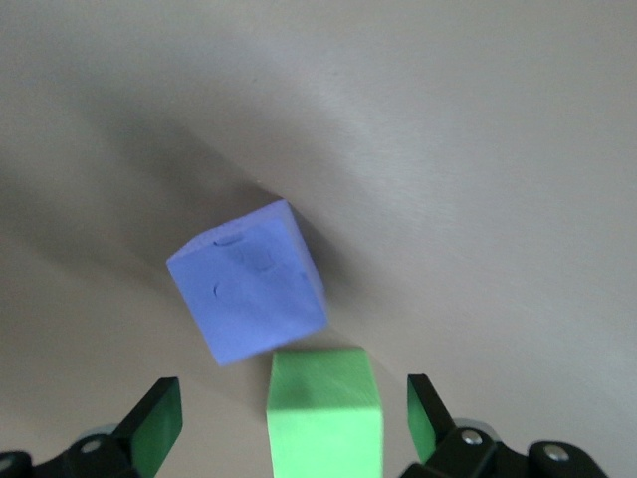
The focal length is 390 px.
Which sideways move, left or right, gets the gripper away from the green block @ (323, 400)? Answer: left
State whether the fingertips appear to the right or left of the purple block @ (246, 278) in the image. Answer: right
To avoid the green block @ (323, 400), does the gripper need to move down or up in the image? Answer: up
